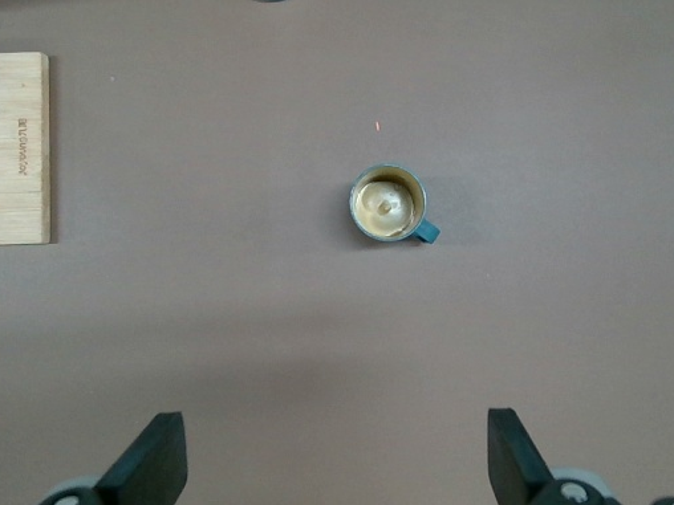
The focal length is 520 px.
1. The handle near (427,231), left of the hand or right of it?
right
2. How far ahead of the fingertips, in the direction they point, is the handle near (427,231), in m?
0.441 meters
